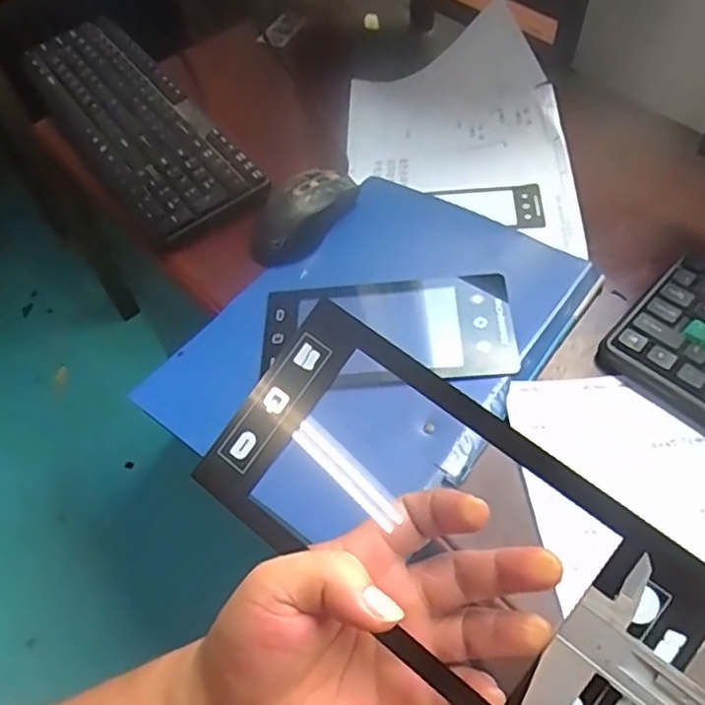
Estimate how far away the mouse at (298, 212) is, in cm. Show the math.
Endpoints: (335, 171), (258, 263)
Physical size ≈ 10.7 cm
Size in the image = √((335 - 258)² + (263 - 171)²) = 120 px
Focal length ≈ 660 px
Depth = focal length × physical size / size in the image = 660 × 10.7 / 120 = 58.8 cm
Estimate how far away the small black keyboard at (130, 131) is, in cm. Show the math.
Endpoints: (61, 33), (219, 220)
Physical size ≈ 25.7 cm
Size in the image = √((219 - 61)² + (220 - 33)²) = 245 px
Depth = focal length × physical size / size in the image = 660 × 25.7 / 245 = 69.2 cm
